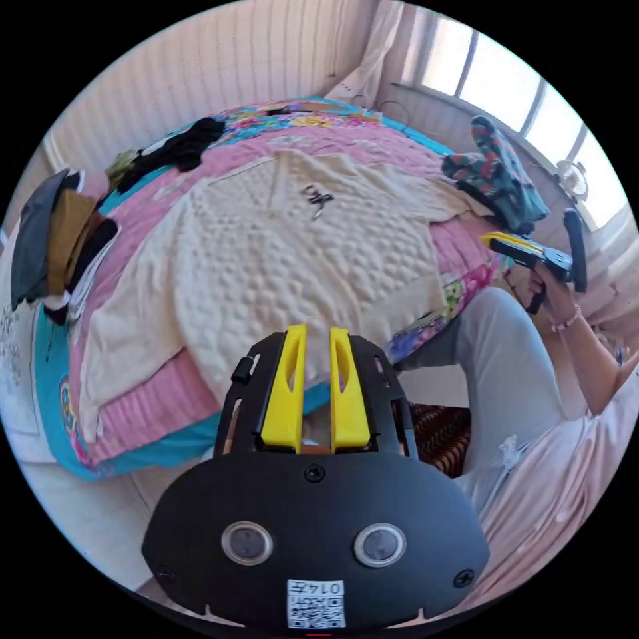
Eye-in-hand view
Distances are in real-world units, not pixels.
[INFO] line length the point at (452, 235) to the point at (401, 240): 199 mm
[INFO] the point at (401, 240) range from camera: 359 mm
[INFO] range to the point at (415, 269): 343 mm
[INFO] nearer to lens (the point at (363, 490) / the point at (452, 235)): the point at (363, 490)
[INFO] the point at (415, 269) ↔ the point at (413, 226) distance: 124 mm
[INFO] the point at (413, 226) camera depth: 372 mm
